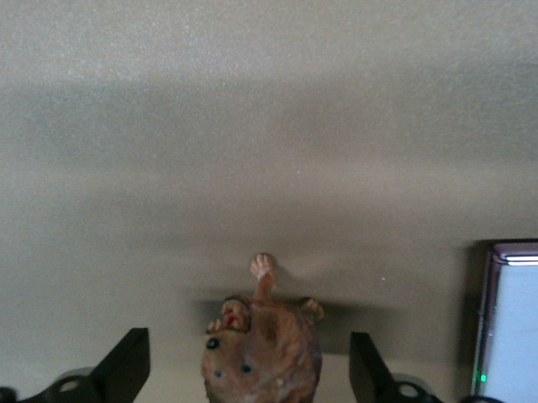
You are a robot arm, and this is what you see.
**Question:** What left-right shift would put the TCP in line with the lion statue? Use centimetres.
**Answer:** Right by 0.8 centimeters

